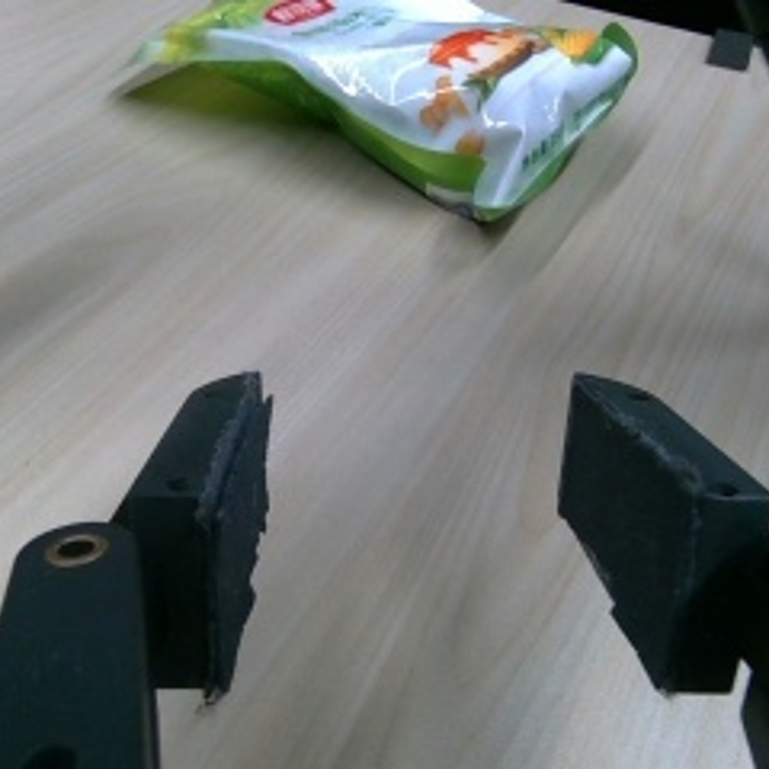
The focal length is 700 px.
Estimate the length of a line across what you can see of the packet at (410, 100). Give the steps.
True size ≈ 19.5 cm
Opposite edges: (138, 55), (587, 130)
Size in pixels = sqrt((587 - 138)^2 + (130 - 55)^2) = 455 px
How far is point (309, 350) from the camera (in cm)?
22.0
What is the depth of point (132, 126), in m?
0.306
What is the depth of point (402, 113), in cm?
25.8
